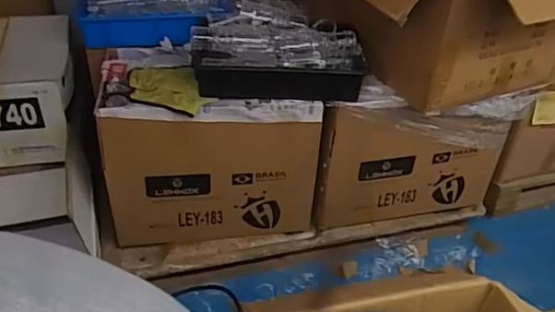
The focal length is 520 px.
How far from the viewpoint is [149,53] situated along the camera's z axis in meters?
1.42

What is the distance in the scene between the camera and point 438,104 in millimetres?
1252

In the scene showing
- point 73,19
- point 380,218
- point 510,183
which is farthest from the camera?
point 510,183

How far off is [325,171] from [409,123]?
251 mm

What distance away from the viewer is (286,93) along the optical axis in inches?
49.21

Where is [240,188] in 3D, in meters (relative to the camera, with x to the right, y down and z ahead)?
(-0.098, 0.086, 1.373)

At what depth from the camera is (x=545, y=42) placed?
1.23 metres

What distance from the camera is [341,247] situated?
162.1 centimetres

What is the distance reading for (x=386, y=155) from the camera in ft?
4.60

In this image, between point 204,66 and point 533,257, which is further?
point 533,257

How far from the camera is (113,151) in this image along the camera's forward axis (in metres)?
1.26

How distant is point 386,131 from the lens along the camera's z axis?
1.35 meters

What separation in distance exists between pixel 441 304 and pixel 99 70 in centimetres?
103.9

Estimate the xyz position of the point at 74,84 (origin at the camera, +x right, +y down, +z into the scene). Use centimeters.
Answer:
(-54.3, -19.1, 139.4)

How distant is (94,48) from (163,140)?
1.218 feet

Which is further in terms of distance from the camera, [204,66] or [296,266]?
[296,266]

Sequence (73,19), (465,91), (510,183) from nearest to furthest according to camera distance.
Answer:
(465,91)
(73,19)
(510,183)

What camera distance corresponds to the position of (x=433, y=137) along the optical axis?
1392 millimetres

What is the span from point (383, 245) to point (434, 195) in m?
0.22

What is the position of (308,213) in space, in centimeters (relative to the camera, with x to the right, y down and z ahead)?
(8.7, 16.3, 147.6)

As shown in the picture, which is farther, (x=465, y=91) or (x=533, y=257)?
(x=533, y=257)

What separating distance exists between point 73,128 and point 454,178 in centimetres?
107.7

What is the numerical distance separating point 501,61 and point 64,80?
3.629ft
